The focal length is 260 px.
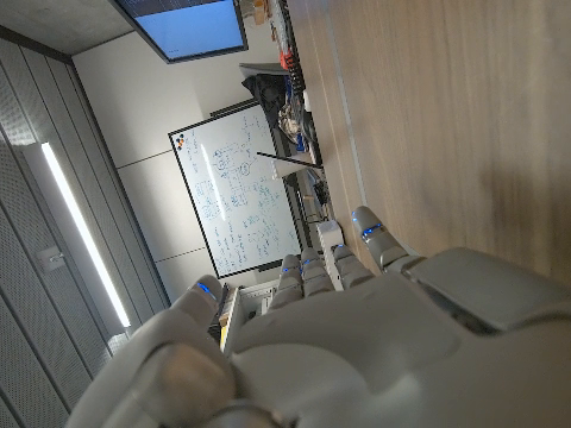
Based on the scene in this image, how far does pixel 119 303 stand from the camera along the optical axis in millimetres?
1719

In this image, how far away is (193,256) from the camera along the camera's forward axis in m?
2.483

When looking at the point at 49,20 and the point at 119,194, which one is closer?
the point at 49,20

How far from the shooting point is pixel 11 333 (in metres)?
1.159

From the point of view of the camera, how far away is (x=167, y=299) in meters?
2.547

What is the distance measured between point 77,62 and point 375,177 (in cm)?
282.3

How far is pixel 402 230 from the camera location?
0.257 metres

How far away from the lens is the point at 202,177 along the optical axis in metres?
2.102

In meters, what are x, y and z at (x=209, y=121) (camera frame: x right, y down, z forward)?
(-0.586, -0.647, 2.021)

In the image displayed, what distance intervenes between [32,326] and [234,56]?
7.025 feet

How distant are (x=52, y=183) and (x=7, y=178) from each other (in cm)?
20.2

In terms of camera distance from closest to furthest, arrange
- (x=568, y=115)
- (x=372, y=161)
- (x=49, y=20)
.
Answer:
(x=568, y=115) → (x=372, y=161) → (x=49, y=20)

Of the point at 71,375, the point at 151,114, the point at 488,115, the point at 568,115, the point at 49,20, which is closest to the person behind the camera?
the point at 568,115

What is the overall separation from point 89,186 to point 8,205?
634 millimetres

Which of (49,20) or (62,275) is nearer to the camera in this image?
(62,275)

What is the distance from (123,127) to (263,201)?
1.378 metres

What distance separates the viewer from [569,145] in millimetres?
98

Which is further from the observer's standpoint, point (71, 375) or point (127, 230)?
point (127, 230)

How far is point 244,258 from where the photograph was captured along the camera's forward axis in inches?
88.04

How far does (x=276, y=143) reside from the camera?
2.055 metres

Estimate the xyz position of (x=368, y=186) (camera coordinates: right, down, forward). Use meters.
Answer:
(0.099, -0.030, 0.328)

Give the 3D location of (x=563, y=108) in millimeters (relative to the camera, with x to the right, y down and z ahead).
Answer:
(93, -32, 97)

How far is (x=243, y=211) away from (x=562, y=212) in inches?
82.77
